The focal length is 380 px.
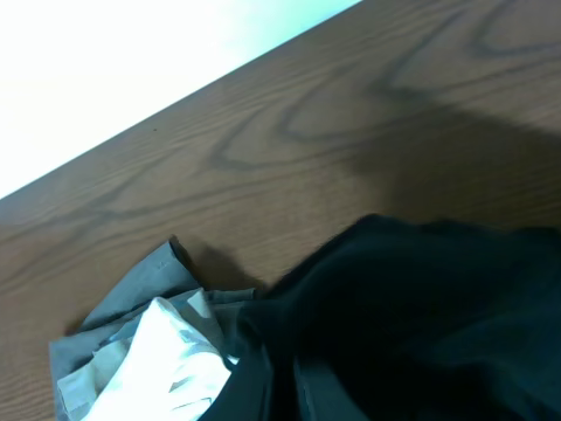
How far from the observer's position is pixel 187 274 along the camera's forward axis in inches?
16.65

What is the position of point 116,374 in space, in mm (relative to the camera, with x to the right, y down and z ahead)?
(-142, 142, 328)

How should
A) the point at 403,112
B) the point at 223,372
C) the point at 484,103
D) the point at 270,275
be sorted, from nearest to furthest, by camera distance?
the point at 223,372, the point at 484,103, the point at 403,112, the point at 270,275

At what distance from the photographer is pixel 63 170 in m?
0.568

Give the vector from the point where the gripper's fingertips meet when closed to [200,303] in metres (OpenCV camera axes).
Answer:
(-0.072, 0.050, 0.247)

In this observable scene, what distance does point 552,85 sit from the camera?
0.312 m

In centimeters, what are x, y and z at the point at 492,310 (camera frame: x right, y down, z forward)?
(15.6, 7.4, 27.6)

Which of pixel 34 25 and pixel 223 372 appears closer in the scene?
pixel 223 372

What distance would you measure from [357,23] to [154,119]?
0.915ft

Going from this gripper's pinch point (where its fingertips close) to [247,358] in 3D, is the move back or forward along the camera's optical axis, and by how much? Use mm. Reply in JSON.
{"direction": "back", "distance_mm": 21}

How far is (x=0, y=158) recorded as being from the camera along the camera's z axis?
20.61 inches

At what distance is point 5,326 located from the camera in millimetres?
568

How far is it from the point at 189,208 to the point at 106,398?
0.701 ft

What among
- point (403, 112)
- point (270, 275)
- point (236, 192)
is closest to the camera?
point (403, 112)

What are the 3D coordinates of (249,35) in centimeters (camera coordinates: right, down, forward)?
(-3.4, -19.2, 41.5)

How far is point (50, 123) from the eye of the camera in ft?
1.568

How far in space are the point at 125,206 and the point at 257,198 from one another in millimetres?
198

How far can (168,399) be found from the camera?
0.308 meters

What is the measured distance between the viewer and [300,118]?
16.10 inches

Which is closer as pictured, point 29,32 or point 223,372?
point 223,372

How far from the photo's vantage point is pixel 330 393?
2.39 inches

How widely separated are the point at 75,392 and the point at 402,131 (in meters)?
0.431

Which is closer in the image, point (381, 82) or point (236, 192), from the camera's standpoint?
point (381, 82)

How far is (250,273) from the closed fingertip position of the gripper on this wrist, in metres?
0.313

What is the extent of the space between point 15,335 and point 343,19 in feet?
2.025

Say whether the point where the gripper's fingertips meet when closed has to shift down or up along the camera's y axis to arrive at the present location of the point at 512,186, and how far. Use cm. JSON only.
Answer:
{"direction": "up", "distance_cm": 5.4}

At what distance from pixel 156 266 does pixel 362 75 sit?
308mm
